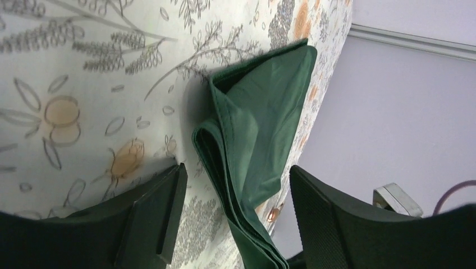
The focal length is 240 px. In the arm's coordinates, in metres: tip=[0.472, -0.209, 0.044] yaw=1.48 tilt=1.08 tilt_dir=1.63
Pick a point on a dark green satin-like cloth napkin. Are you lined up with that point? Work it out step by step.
Dark green satin-like cloth napkin: pixel (243, 137)
Spot straight below the gripper: (224, 162)
Gap right in the picture: about 0.027 m
Gap up in the picture: about -0.002 m
Picture right, in the arm's axes = (cos(yaw), sin(yaw)) = (cos(1.48), sin(1.48)) = (0.091, 0.996)
Picture up, in the arm's axes = (-sin(yaw), cos(yaw)) = (-0.996, 0.091)
Move = gap right * picture right + gap up * picture up = 0.027 * (0.091, 0.996) + (-0.002) * (-0.996, 0.091) = (0.004, 0.027) m
New position = tip + move = (0.472, -0.209) + (0.004, 0.027) = (0.476, -0.182) m
Distance to move = sqrt(0.004^2 + 0.027^2) = 0.027 m
Lined up (within 0.02 m)? 0.027 >= 0.02, so no
